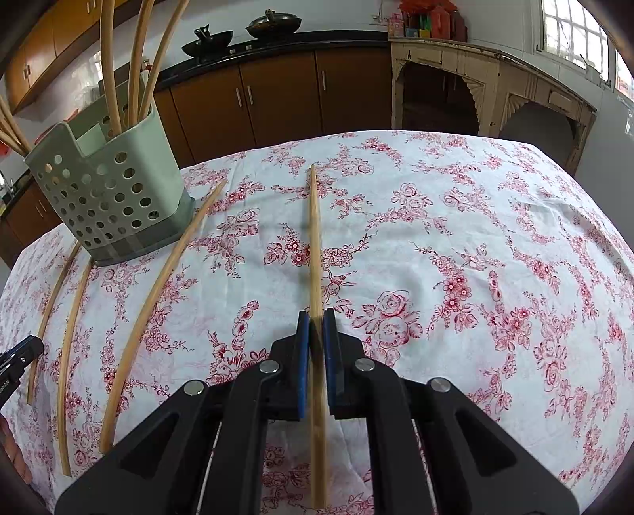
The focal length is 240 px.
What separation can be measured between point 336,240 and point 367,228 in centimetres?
2.6

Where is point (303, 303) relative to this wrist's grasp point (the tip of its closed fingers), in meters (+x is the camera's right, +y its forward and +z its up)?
(-0.009, 0.011, 0.010)

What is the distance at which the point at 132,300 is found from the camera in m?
0.149

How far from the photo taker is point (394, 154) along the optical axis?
0.830ft

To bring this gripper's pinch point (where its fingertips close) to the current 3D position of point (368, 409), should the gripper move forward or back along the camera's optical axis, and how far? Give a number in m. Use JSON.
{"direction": "back", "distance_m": 0.065}

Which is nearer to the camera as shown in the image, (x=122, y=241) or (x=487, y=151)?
(x=122, y=241)

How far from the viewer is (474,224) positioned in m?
0.172

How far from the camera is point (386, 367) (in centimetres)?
7.6

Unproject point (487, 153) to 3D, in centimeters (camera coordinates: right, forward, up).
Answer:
(24.4, 26.3, 14.8)

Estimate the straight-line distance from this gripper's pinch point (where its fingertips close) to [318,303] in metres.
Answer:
0.013

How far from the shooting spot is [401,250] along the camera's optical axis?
0.524ft

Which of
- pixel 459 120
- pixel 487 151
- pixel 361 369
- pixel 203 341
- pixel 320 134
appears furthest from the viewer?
pixel 320 134

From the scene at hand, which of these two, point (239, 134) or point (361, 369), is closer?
point (361, 369)

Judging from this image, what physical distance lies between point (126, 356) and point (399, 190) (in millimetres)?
256

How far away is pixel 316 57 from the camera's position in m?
0.911

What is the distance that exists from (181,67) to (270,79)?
0.838m

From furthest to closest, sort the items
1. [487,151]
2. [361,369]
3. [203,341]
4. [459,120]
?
[459,120] > [487,151] > [203,341] > [361,369]

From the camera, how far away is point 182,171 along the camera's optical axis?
27.4 cm

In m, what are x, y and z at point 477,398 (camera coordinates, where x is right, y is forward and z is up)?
(0.083, 0.090, -0.073)

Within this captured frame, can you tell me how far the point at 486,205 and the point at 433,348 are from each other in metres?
0.156

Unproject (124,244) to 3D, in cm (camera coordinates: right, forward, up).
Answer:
(-17.1, 16.8, 1.1)

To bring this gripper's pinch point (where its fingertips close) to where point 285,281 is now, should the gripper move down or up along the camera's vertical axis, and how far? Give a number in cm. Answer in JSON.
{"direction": "up", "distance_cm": 2.1}

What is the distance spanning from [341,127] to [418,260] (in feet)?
4.348

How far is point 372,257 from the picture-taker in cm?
15.8

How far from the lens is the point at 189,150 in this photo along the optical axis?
1.155m

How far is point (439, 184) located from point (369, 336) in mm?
170
